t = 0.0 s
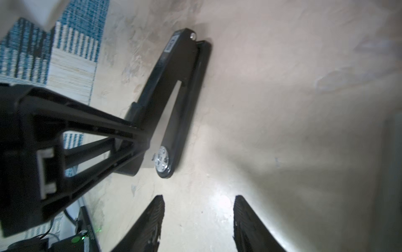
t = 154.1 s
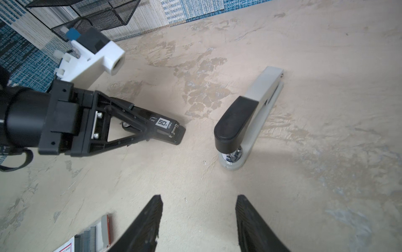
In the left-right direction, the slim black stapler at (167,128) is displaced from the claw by 0.045 meters to the left.
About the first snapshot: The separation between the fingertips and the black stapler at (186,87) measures 0.108 meters.
